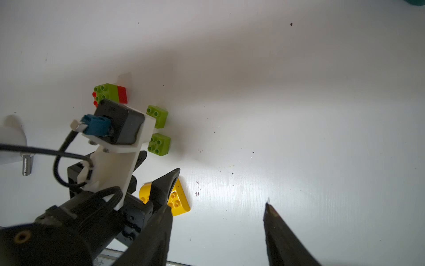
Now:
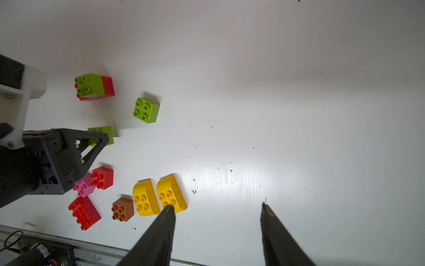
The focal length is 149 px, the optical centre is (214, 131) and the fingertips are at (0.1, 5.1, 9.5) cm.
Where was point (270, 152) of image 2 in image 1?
[268, 156]
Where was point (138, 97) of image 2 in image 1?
[149, 104]
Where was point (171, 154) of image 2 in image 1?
[176, 157]
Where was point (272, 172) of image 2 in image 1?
[270, 175]
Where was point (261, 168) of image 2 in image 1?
[260, 171]
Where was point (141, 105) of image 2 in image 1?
[152, 112]
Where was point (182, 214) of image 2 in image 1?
[185, 216]
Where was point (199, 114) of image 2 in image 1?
[203, 120]
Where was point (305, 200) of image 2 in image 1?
[301, 202]
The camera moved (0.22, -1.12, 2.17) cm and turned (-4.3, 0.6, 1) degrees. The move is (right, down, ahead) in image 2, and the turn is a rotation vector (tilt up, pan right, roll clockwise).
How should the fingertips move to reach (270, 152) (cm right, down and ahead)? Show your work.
In image 1: (268, 156)
Lens distortion: small
With the camera's turn undone = (268, 156) rotated by (4.3, -0.6, -1) degrees = (266, 144)
Parallax in y = 144 - 152 = -8 px, too small to triangulate
Depth: about 22.2 cm
Right of the camera = (x - centre x) * depth / focal length = (270 - 214) * 22.2 / 149 = 8.3 cm
Down from the camera = (y - centre y) * depth / focal length = (152 - 131) * 22.2 / 149 = 3.1 cm
From the fingertips = (right, down, depth) - fingertips = (8.3, 3.1, 22.2) - (0.1, 5.1, 9.5) = (8.2, -2.0, 12.7) cm
Between the fingers? no
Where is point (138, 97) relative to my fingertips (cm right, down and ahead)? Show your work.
In image 1: (149, 104)
Lens distortion: small
With the camera's turn undone = (149, 104) rotated by (4.3, -0.6, -1) degrees = (145, 93)
Parallax in x = 145 - 138 = 7 px, too small to triangulate
Depth: about 24.5 cm
Right of the camera: about -12.4 cm
Down from the camera: about -5.2 cm
From the fingertips = (right, down, depth) - fingertips = (-12.4, -5.2, 24.5) - (0.1, 5.1, 9.5) = (-12.5, -10.3, 15.0) cm
Between the fingers? no
